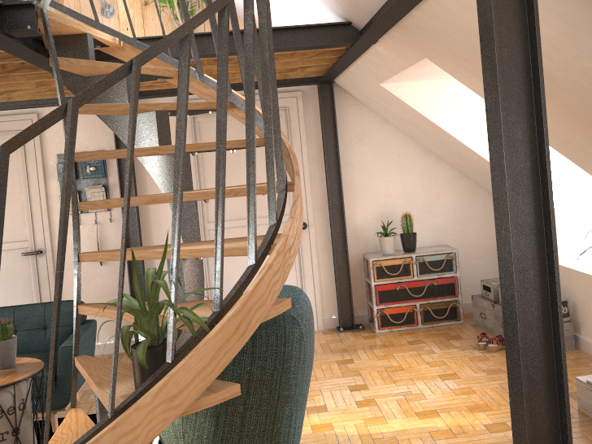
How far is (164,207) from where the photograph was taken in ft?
22.4

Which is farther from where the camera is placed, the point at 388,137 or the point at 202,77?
the point at 388,137

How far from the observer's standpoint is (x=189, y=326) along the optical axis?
254 cm

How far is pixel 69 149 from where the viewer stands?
7.56 ft

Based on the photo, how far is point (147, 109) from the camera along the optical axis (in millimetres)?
3608

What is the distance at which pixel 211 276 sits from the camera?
6884 millimetres

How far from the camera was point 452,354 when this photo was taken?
19.0 ft

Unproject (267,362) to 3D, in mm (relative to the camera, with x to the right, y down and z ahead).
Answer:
(-137, 688, 3594)

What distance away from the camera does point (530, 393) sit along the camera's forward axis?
2.21 metres

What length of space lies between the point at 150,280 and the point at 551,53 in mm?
1881

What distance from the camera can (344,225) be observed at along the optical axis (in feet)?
22.5

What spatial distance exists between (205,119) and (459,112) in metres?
2.42

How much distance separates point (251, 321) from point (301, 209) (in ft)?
2.23

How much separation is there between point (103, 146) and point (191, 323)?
14.9ft

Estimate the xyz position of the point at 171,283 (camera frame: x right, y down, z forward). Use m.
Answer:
(-0.43, 0.21, 2.52)

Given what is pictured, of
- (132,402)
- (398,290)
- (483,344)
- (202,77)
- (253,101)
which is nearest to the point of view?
(132,402)

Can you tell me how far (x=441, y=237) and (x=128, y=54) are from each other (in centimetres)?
383

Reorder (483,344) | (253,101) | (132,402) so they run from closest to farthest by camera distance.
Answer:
(132,402), (253,101), (483,344)

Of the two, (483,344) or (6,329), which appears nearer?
(6,329)

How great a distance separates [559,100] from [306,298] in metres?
1.65

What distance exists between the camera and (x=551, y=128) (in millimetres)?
3930

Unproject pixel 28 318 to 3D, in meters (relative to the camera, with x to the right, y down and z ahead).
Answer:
(-1.96, 0.70, 5.37)

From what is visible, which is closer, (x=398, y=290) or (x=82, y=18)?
(x=82, y=18)
